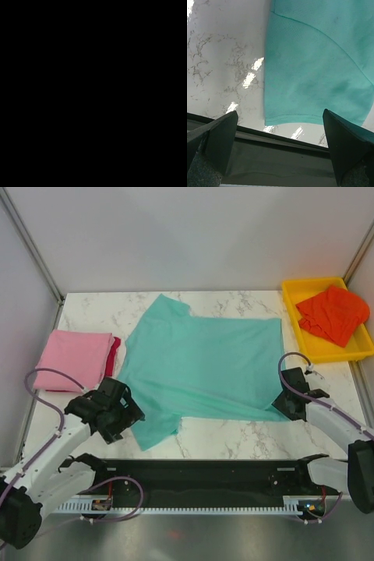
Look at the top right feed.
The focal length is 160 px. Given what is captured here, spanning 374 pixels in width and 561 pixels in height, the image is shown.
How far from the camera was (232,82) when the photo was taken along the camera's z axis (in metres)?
0.172

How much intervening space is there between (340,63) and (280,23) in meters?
0.091

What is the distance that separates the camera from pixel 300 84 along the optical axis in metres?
0.197

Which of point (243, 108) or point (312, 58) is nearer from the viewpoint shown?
point (312, 58)

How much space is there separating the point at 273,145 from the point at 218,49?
177 millimetres

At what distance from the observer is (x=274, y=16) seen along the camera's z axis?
0.468ft

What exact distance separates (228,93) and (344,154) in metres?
0.135

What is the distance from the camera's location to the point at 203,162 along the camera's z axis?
0.279 feet

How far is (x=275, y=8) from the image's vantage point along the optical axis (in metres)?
0.139

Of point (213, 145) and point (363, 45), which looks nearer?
point (213, 145)

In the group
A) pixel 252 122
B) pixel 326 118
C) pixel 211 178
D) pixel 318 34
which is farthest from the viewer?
pixel 252 122

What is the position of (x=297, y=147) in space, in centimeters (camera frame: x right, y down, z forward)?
(3.1, 9.7, 28.1)

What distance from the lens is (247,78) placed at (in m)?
0.174

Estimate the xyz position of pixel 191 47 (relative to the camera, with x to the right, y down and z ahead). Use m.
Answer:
(-0.081, -0.042, 0.141)

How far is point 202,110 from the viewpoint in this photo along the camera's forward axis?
186 millimetres

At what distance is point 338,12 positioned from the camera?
0.152m

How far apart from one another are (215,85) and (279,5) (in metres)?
0.103

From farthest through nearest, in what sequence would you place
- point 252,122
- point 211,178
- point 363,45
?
point 252,122 → point 363,45 → point 211,178

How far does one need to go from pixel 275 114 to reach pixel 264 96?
37 mm

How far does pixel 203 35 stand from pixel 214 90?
59mm

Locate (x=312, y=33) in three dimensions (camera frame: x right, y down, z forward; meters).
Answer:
(0.032, -0.061, 0.159)

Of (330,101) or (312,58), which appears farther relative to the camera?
(330,101)

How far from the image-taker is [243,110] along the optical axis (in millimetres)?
201
